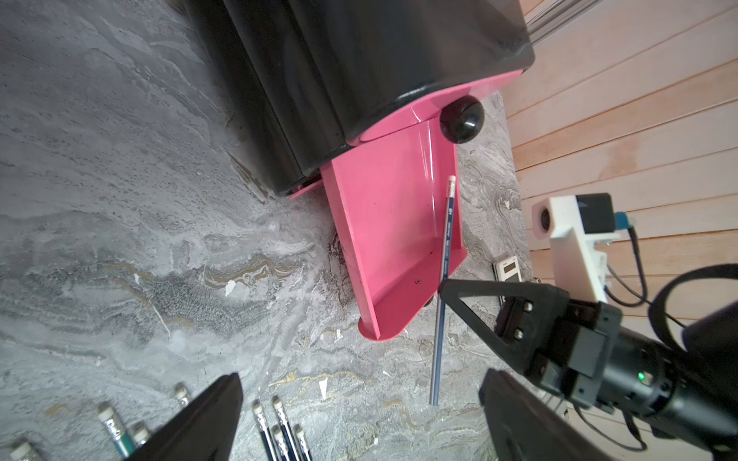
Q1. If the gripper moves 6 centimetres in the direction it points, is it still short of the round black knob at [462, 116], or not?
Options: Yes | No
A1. Yes

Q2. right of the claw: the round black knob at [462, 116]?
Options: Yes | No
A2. Yes

